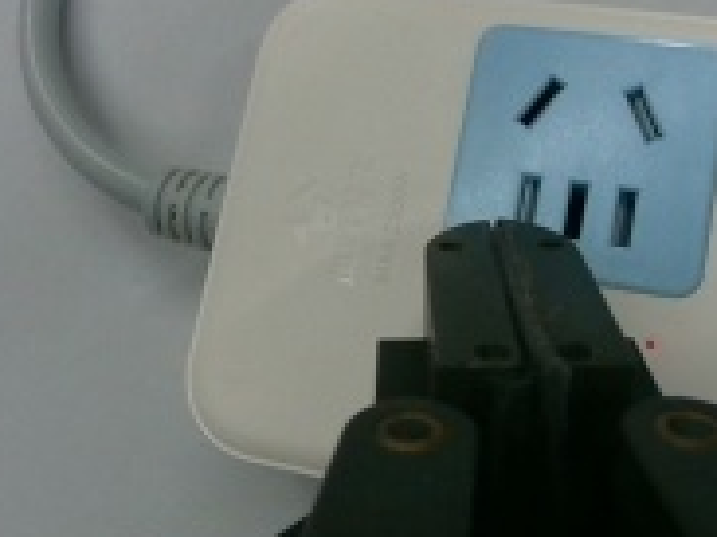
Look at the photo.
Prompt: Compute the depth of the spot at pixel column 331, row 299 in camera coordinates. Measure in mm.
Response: 121 mm

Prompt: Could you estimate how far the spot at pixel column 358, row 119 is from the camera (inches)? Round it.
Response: 5 in

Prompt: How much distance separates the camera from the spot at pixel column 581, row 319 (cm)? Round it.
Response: 8 cm

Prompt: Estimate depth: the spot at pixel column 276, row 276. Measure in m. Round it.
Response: 0.12 m

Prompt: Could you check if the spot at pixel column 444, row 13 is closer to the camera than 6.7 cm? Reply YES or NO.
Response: NO

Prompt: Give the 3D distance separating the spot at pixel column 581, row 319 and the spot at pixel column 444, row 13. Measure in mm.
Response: 61 mm

